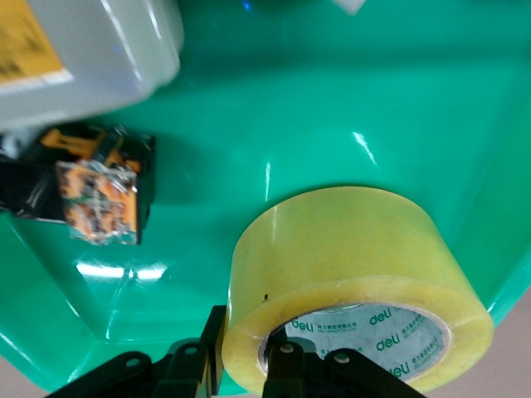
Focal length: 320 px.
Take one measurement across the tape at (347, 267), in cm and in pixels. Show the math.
Actual size ≈ 9.1 cm
Edges: (230, 291), (471, 288)
Size in the image = √((471 − 230)² + (291 − 288)²) = 241 px
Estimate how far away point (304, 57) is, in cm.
10.9
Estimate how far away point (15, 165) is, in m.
0.100
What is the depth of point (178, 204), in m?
0.147
